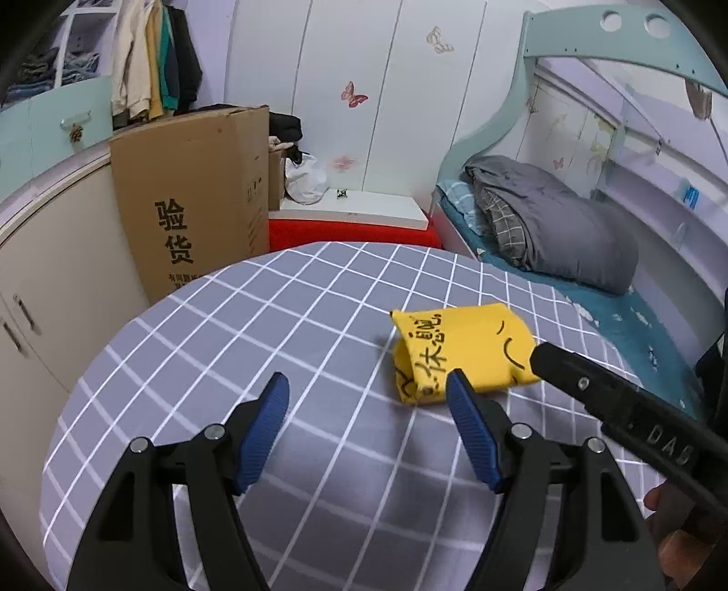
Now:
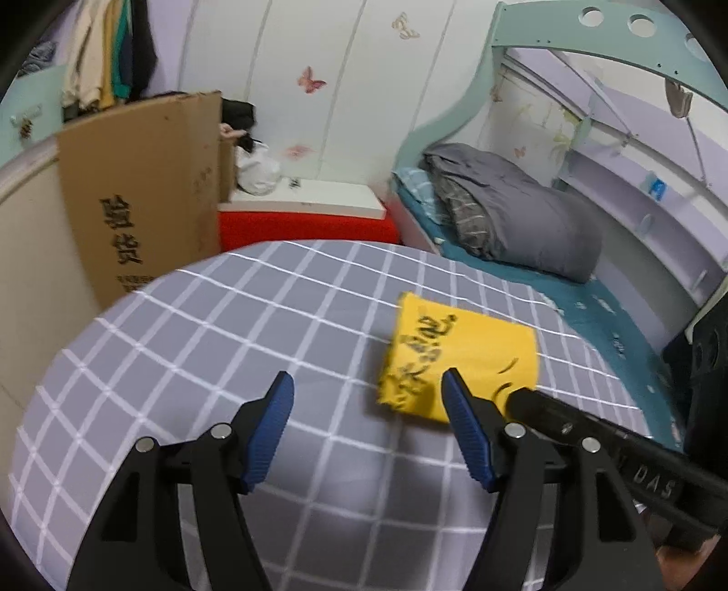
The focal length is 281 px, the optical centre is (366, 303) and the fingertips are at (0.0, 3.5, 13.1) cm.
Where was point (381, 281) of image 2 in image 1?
[414, 277]
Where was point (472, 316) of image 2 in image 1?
[490, 308]
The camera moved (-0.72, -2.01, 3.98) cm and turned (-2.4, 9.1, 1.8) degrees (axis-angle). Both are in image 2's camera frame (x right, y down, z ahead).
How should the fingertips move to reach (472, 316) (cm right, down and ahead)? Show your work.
In image 1: (490, 308)
Lens distortion: small
With the camera's turn undone = (490, 308) rotated by (2.4, -9.1, -1.8) degrees = (440, 293)
Parallax in x = 440 - 472 = -32 px
Pixels from centre = 440 - 366 = 74 px
Depth = (focal length * move right - pixels from centre * move ahead) / parallax = (281 * (-0.72) - 74 * 3.98) / (-32) = (-202.32 - 294.52) / (-32) = -496.84 / (-32) = 15.5 cm
Right of the camera ~ 6.2 cm
Down from the camera ~ 0.7 cm
From the fingertips = (right, down, depth) - fingertips = (6.2, 0.7, 15.5) - (0.0, 3.5, 13.1) = (6.2, -2.8, 2.4) cm
Between the fingers? no
